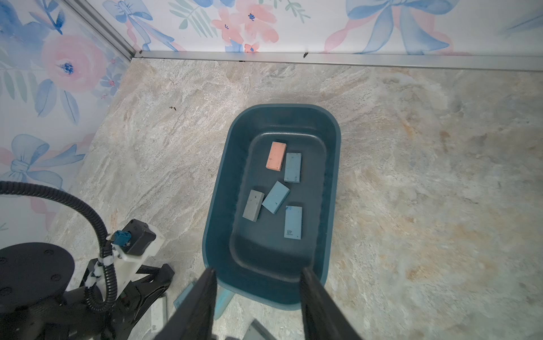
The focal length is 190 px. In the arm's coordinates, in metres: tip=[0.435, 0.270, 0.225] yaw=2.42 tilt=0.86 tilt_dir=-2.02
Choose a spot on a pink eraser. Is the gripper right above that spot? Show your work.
Pink eraser: pixel (278, 149)
Spot straight below the gripper: (301, 258)
Gap right in the image ≈ -0.027 m
Gap up in the image ≈ 0.158 m
Image right, in the arm's axes = (cos(yaw), sin(yaw)) = (cos(2.42), sin(2.42)) = (-0.751, 0.661)
Image up, in the arm's axes = (-sin(yaw), cos(yaw)) = (-0.661, -0.751)
Move = gap right × image right + gap up × image up = -0.027 × (-0.751, 0.661) + 0.158 × (-0.661, -0.751) = (-0.084, -0.137) m
Goal = tip + move = (0.435, 0.270) + (-0.084, -0.137) = (0.351, 0.133) m
Length of the move = √((-0.084)² + (-0.137)²) = 0.161 m
Lined up (within 0.02 m)? 0.161 ≥ 0.02, so no
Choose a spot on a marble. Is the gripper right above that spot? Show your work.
Marble: pixel (436, 272)
Spot straight below the gripper: (301, 258)
Gap right in the image ≈ 0.161 m
Gap up in the image ≈ -0.010 m
Image right, in the arm's axes = (cos(yaw), sin(yaw)) = (cos(2.42), sin(2.42)) = (-0.751, 0.661)
Image up, in the arm's axes = (-sin(yaw), cos(yaw)) = (-0.661, -0.751)
Move = gap right × image right + gap up × image up = 0.161 × (-0.751, 0.661) + (-0.010) × (-0.661, -0.751) = (-0.114, 0.114) m
Goal = tip + move = (0.435, 0.270) + (-0.114, 0.114) = (0.321, 0.384) m
Length of the move = √((-0.114)² + 0.114²) = 0.161 m
Lined up (within 0.02 m)? 0.161 ≥ 0.02, so no
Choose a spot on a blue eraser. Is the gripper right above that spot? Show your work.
Blue eraser: pixel (280, 190)
Spot straight below the gripper: (301, 258)
Gap right in the image ≈ -0.026 m
Gap up in the image ≈ 0.092 m
Image right, in the arm's axes = (cos(yaw), sin(yaw)) = (cos(2.42), sin(2.42)) = (-0.751, 0.661)
Image up, in the arm's axes = (-sin(yaw), cos(yaw)) = (-0.661, -0.751)
Move = gap right × image right + gap up × image up = -0.026 × (-0.751, 0.661) + 0.092 × (-0.661, -0.751) = (-0.041, -0.086) m
Goal = tip + move = (0.435, 0.270) + (-0.041, -0.086) = (0.394, 0.184) m
Length of the move = √((-0.041)² + (-0.086)²) = 0.095 m
Lined up (within 0.02 m)? 0.095 ≥ 0.02, so no
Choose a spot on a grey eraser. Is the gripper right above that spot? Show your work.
Grey eraser: pixel (255, 199)
Spot straight below the gripper: (301, 258)
Gap right in the image ≈ -0.066 m
Gap up in the image ≈ 0.081 m
Image right, in the arm's axes = (cos(yaw), sin(yaw)) = (cos(2.42), sin(2.42)) = (-0.751, 0.661)
Image up, in the arm's axes = (-sin(yaw), cos(yaw)) = (-0.661, -0.751)
Move = gap right × image right + gap up × image up = -0.066 × (-0.751, 0.661) + 0.081 × (-0.661, -0.751) = (-0.004, -0.104) m
Goal = tip + move = (0.435, 0.270) + (-0.004, -0.104) = (0.431, 0.166) m
Length of the move = √((-0.004)² + (-0.104)²) = 0.104 m
Lined up (within 0.02 m)? 0.104 ≥ 0.02, so no
